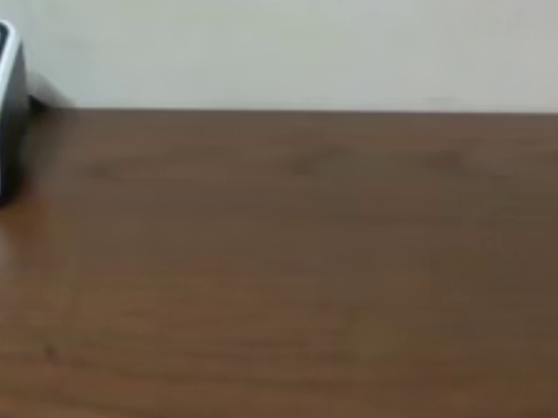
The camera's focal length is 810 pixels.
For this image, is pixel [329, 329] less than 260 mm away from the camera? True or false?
false
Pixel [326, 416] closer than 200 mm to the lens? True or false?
false
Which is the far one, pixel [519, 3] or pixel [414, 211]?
pixel [519, 3]
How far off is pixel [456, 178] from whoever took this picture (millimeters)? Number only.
527
